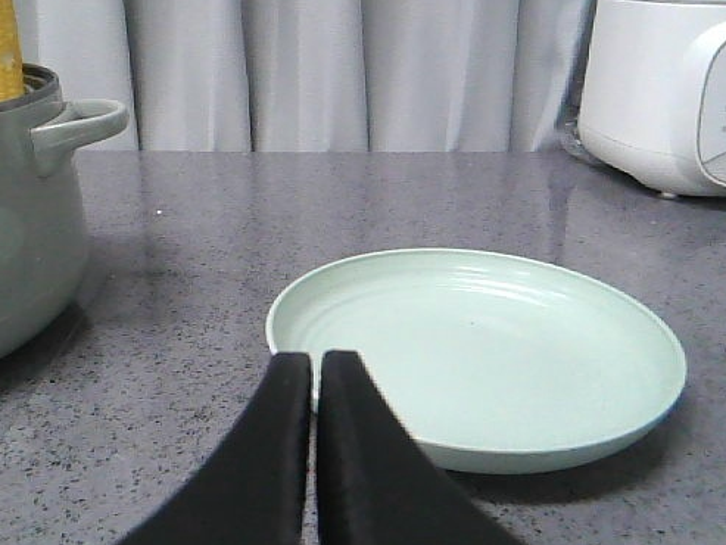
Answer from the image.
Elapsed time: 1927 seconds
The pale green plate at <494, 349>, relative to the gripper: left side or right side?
For the pale green plate at <494, 349>, it's right.
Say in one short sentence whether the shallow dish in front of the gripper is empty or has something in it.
The dish is empty.
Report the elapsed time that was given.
1927 seconds
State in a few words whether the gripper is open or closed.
Closed, or nearly so
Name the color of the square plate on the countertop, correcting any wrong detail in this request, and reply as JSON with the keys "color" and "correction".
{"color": "pale green", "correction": "The plate is rounded, not square."}
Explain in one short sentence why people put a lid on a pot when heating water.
A lid traps heat and steam, so the water boils faster.
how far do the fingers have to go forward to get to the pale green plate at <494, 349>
Approx. 23.1 centimetres.
